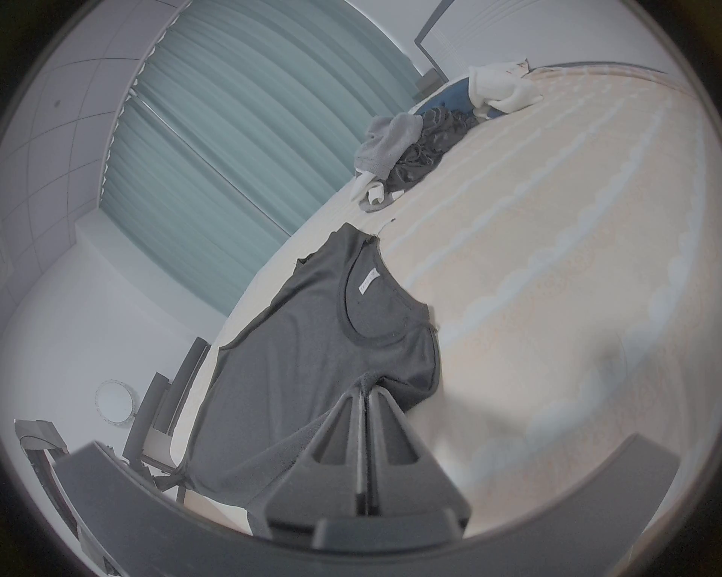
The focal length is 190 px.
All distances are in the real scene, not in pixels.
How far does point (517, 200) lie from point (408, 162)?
22.9 centimetres

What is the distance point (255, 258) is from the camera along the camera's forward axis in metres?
1.835

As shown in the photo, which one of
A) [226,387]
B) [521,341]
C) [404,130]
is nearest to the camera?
[521,341]

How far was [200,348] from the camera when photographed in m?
1.893

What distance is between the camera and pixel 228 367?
0.427 meters

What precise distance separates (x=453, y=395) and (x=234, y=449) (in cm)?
29.2

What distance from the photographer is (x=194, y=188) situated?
131.2cm

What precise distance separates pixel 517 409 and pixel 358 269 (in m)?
0.222

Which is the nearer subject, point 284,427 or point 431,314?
point 431,314

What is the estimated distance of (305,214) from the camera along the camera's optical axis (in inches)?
63.04

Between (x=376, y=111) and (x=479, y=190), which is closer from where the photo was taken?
(x=479, y=190)

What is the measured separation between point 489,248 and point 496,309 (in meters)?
0.058

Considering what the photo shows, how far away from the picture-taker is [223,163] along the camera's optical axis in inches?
48.45

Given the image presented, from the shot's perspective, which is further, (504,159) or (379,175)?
(379,175)

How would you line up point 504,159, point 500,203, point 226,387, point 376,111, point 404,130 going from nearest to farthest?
1. point 500,203
2. point 504,159
3. point 404,130
4. point 226,387
5. point 376,111

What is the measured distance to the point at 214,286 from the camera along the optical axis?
200.3cm

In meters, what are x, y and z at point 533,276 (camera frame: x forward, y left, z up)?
(0.098, -0.110, 0.008)

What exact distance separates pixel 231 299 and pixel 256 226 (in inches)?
43.15

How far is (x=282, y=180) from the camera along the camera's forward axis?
4.580ft

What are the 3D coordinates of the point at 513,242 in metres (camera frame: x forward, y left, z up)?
(0.123, -0.117, 0.035)

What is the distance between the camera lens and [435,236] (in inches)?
7.78

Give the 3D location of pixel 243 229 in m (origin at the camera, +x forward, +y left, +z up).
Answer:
(1.625, 1.099, 0.553)

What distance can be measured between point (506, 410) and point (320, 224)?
0.772 m
